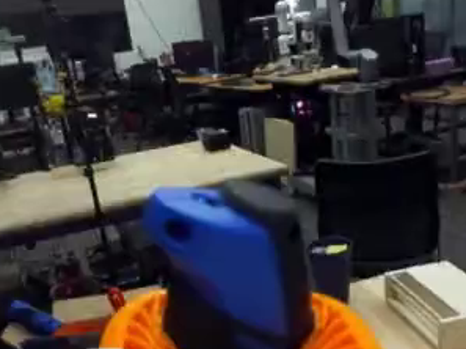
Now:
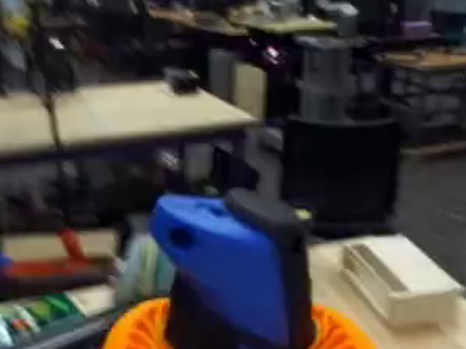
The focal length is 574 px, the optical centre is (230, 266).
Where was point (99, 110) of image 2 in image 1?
[136, 174]
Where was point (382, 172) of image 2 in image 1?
[420, 205]
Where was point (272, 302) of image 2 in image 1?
moved
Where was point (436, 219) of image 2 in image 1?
out of view
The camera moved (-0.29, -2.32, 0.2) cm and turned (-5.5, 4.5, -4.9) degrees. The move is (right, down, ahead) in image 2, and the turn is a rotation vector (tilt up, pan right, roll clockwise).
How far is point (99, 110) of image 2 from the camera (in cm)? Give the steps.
In image 1: (136, 174)
Lens distortion: small
Corrected for the turn = (136, 174) rotated by (5.5, -4.5, 4.9) degrees = (97, 104)
Disparity in y = 104 - 110 = -6 px, too small to triangulate
Estimated depth ≈ 220.3 cm
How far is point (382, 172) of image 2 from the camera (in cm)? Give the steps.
In image 1: (420, 205)
Lens distortion: small
Corrected for the turn = (420, 205) rotated by (5.5, -4.5, 4.9) degrees = (380, 165)
Disparity in y = 165 - 172 = -7 px, too small to triangulate
Estimated depth ≈ 197.3 cm
